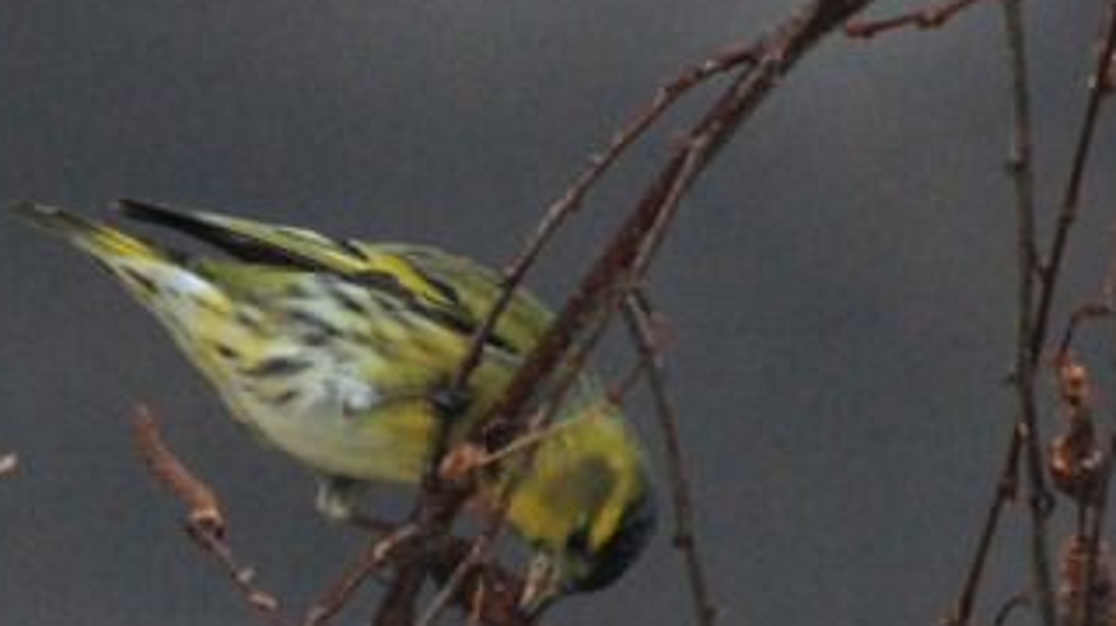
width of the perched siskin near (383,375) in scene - 5 centimeters
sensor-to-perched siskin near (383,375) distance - 71 centimeters
